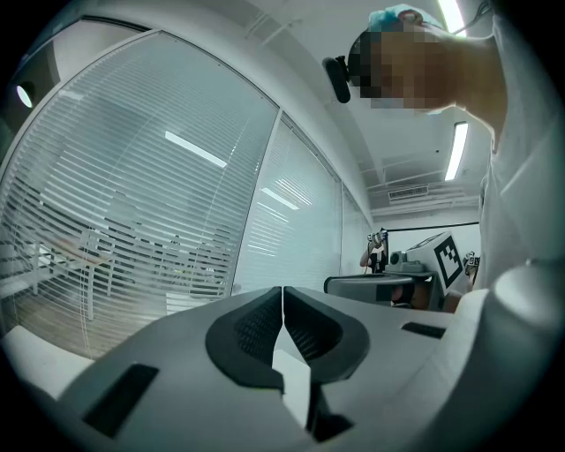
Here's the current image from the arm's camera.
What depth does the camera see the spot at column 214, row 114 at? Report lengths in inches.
18.7 inches

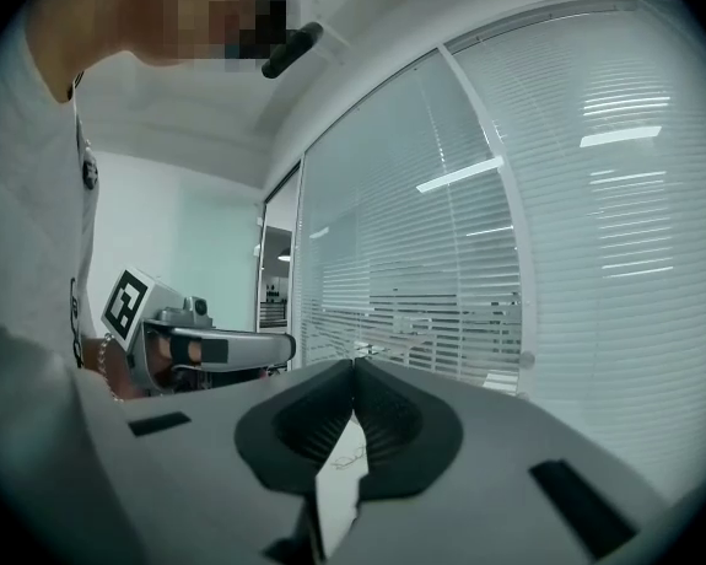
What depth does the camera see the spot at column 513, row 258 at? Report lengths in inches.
13.6 inches

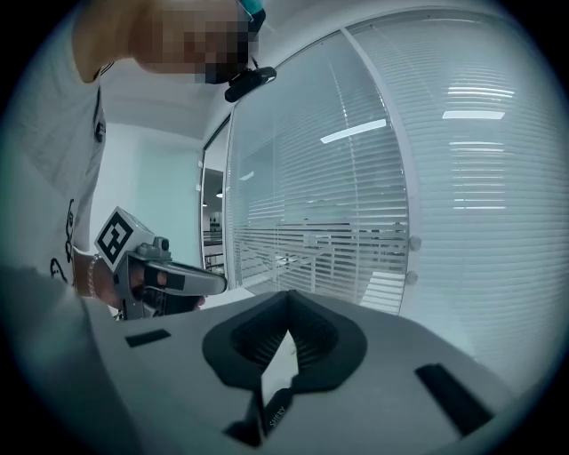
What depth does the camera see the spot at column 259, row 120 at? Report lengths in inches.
30.4 inches

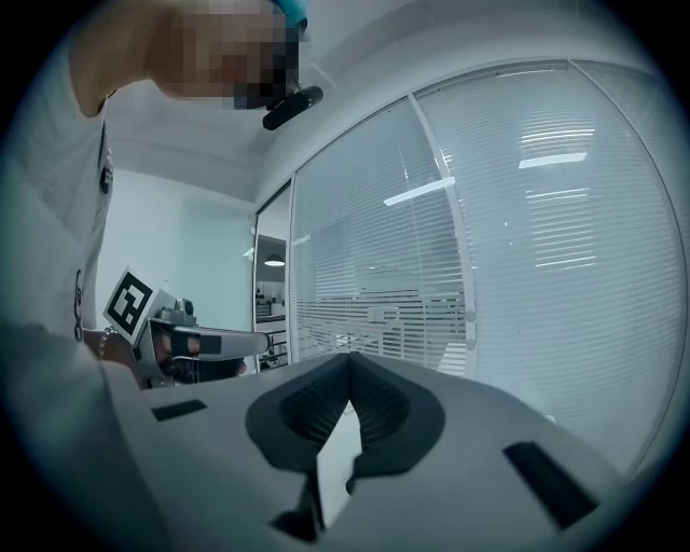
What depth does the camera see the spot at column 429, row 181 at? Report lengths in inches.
23.7 inches

